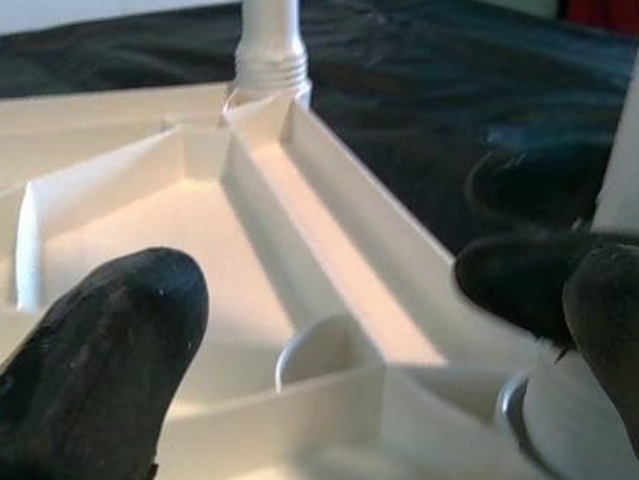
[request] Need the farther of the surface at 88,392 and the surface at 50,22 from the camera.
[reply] surface at 50,22
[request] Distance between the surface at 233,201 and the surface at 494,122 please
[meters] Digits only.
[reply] 0.226
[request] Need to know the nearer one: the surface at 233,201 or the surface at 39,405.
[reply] surface at 39,405
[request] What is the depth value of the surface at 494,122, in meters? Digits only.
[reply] 0.458
